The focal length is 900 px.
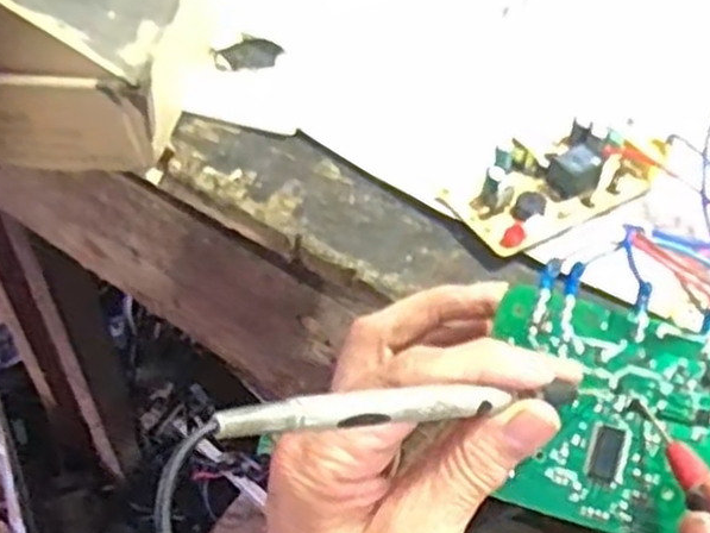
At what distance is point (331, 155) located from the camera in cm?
42.8

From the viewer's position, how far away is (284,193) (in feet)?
1.351

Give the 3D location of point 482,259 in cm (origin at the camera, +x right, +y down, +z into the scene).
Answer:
(5.4, -0.3, 38.2)

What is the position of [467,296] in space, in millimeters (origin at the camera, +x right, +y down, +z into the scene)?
(41, 11, 330)

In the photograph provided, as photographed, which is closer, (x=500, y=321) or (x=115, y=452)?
(x=500, y=321)

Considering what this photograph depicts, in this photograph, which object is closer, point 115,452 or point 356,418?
point 356,418

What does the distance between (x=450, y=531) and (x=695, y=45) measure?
31.6 cm

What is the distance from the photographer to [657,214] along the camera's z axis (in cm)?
39.9

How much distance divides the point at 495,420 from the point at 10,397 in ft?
3.474

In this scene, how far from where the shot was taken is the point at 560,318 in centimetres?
32.6

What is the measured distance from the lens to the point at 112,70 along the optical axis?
38.0 centimetres

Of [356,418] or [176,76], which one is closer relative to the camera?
[356,418]

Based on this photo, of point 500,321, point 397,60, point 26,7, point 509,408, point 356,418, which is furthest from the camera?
point 397,60

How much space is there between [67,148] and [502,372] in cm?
22.9

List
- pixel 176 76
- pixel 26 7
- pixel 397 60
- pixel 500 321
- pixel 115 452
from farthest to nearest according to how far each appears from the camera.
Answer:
pixel 115 452 > pixel 397 60 > pixel 176 76 > pixel 26 7 > pixel 500 321

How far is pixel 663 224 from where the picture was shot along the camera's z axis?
1.304ft

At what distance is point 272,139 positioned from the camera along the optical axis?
1.433 ft

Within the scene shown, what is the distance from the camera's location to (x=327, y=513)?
28.5 centimetres

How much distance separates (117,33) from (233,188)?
0.084 m

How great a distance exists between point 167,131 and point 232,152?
0.105 feet

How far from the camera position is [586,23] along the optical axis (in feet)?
1.621

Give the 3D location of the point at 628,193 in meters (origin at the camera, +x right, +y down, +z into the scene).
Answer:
(0.123, -0.033, 0.403)

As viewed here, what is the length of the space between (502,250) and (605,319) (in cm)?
6.5
